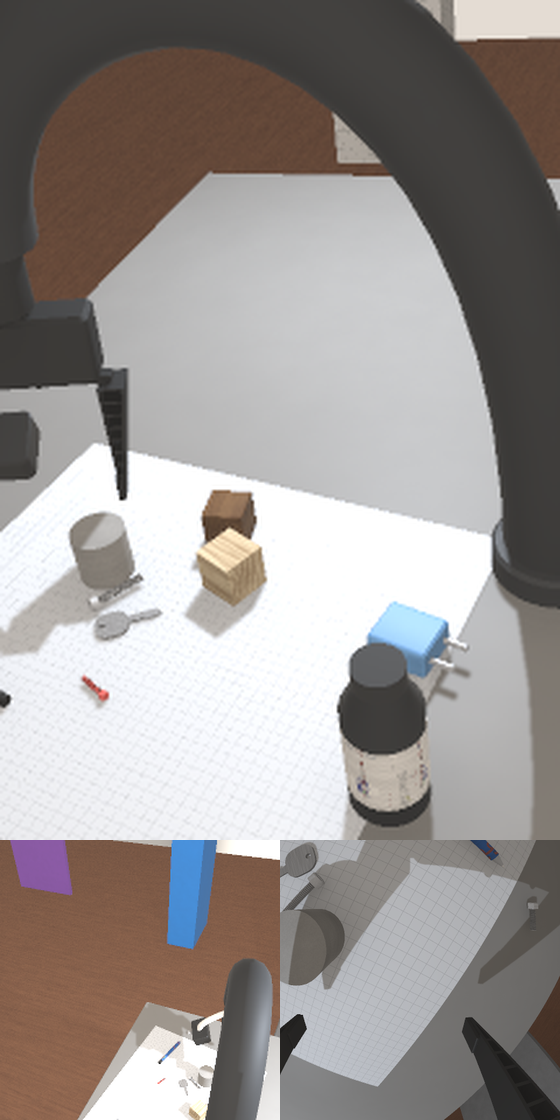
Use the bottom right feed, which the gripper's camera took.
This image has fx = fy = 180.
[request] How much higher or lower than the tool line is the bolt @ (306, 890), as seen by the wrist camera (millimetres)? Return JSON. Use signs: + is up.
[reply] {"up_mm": 88}
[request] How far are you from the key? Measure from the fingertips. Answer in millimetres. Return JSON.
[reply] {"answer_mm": 128}
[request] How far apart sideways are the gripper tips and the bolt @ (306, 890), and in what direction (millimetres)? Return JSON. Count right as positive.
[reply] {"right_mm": -49}
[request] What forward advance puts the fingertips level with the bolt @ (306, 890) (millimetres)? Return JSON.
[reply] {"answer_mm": 19}
